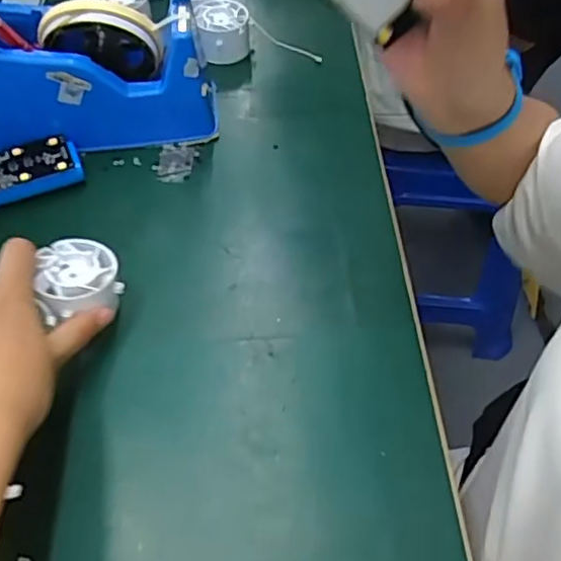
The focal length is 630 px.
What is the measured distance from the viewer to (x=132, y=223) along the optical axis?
0.461 meters

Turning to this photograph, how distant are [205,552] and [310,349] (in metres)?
0.124

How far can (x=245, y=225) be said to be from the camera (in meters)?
0.461

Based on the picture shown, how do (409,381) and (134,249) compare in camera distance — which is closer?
(409,381)

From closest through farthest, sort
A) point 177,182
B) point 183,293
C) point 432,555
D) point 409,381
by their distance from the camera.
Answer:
point 432,555 < point 409,381 < point 183,293 < point 177,182

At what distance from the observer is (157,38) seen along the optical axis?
45.9 centimetres

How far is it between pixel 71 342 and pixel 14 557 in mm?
103

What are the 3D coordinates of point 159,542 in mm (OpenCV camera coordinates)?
(-60, 130, 347)

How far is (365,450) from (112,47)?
0.333 meters

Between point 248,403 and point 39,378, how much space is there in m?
0.118

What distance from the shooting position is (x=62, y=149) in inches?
18.59

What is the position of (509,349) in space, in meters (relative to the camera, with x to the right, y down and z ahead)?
(0.428, 0.128, 1.183)

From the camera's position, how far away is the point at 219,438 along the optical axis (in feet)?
1.223

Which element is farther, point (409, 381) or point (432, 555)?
point (409, 381)

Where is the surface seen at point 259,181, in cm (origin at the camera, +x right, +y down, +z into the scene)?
(-1.6, -7.6, 48.4)

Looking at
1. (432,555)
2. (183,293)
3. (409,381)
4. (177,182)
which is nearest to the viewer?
(432,555)

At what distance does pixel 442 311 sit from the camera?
3.689 ft

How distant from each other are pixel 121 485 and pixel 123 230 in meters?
0.176

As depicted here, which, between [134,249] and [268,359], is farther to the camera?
[134,249]

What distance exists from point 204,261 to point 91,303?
0.282ft

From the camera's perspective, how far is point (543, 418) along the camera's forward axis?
0.273m

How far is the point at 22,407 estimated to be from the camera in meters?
0.295

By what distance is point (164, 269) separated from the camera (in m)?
0.442
